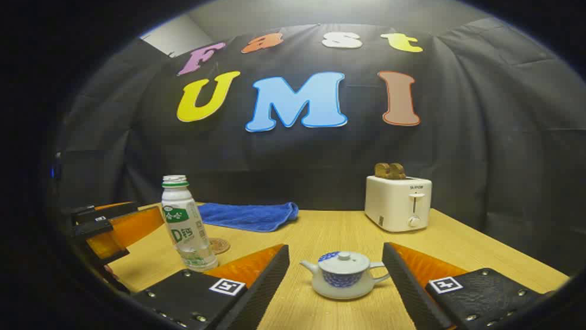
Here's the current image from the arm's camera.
Would the bottle at x=185, y=224 be more than 10 centimetres from the camera in this shot? -> Yes.
If I'm looking through this camera, how far away is the white toaster at x=399, y=202? I need it in cm. -> About 36 centimetres.
Estimate how far the white toaster at x=399, y=202 lies from the coaster at x=219, y=246 in the physical scene. I need it in cm. -> About 41 centimetres.
